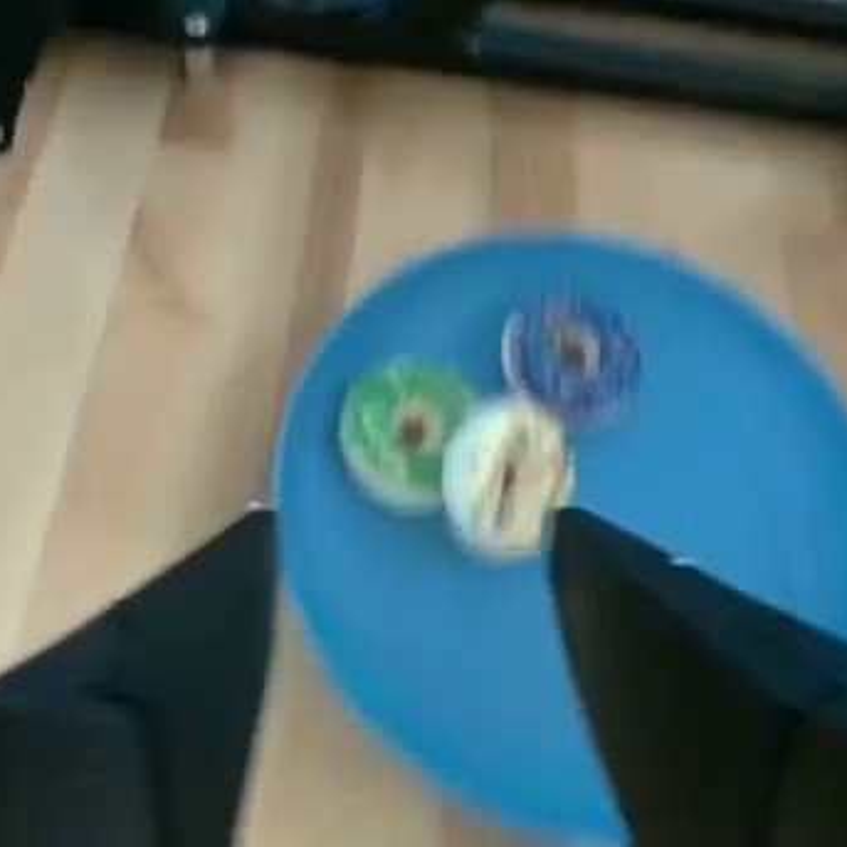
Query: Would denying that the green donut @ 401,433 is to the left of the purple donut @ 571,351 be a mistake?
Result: yes
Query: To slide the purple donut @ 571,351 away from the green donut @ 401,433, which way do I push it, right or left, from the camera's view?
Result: right
